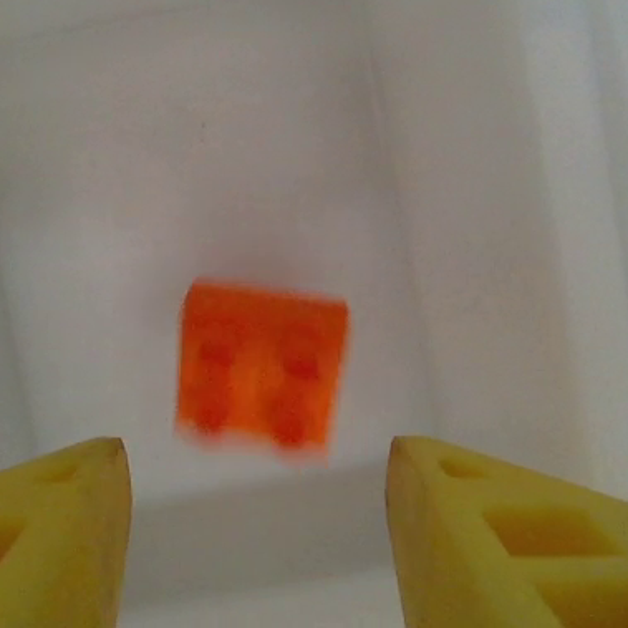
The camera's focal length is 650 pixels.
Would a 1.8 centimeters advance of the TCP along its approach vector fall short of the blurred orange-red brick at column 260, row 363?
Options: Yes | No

Yes

